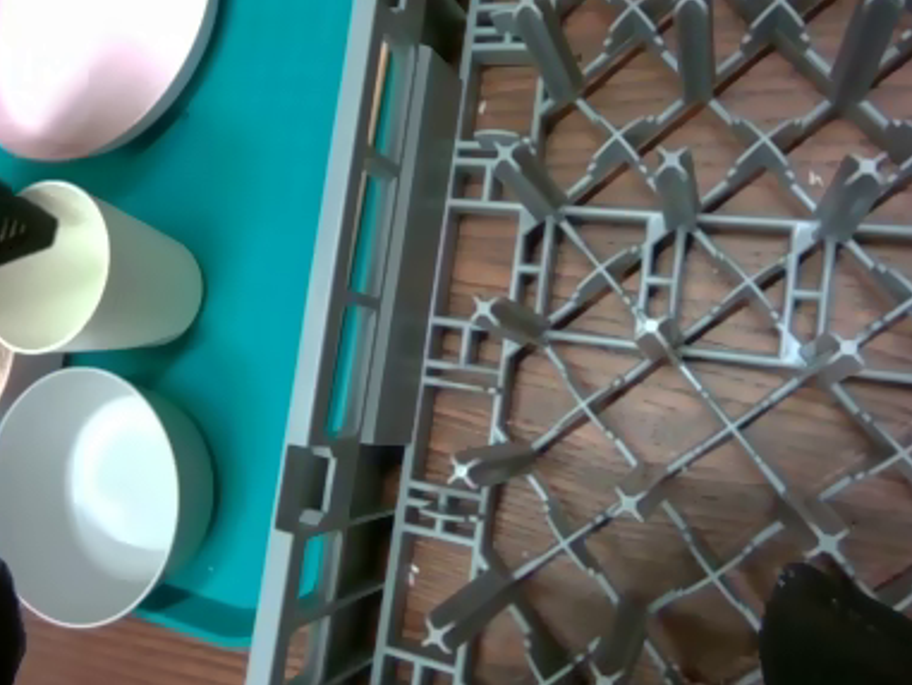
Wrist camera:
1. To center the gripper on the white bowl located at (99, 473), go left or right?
Should be left.
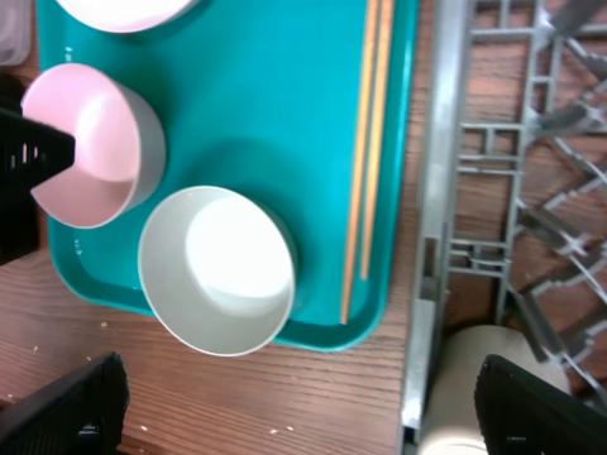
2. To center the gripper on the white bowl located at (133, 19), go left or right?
Should be left.
